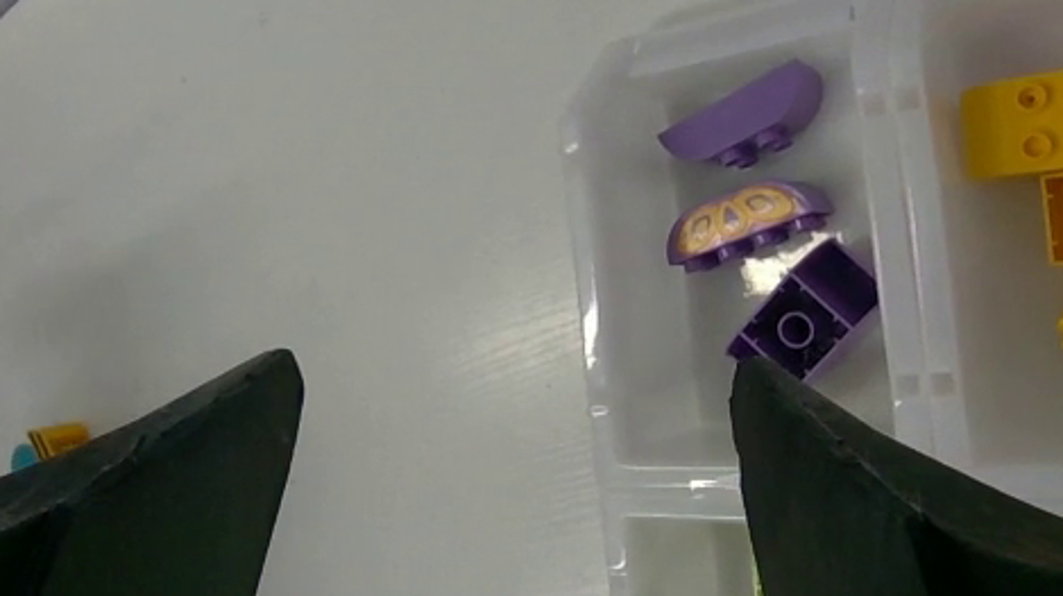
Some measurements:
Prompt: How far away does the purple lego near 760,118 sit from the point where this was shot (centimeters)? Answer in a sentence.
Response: From the viewpoint of this photo, the purple lego near 760,118 is 34.2cm away.

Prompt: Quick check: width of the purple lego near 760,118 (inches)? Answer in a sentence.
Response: The width across the purple lego near 760,118 works out to 1.0in.

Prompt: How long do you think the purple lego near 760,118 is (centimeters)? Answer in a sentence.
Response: Tip to tip, the purple lego near 760,118 measures about 6.0cm.

